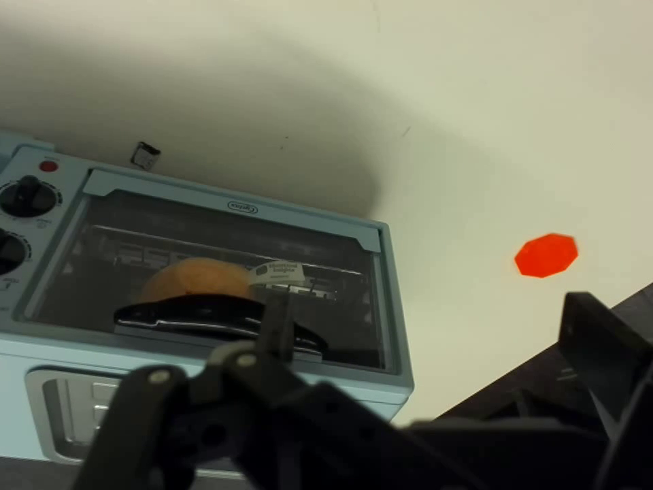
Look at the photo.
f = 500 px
From where this photo was taken, how far away is the red octagonal sticker @ 545,254? Report lengths in mm.
Answer:
523 millimetres
Estimate how far from the lens the spot at 215,289 is. Report lengths in mm.
Answer:
331 millimetres
Depth estimate for the spot at 162,36, please. Report lengths in mm.
Answer:
363 millimetres
Which has the larger depth value, the spot at 283,22 or the spot at 315,192?
Answer:
the spot at 315,192
Q: distance between the spot at 215,289 and the red octagonal sticker @ 545,254? Report lengths in mm.
Answer:
360 millimetres
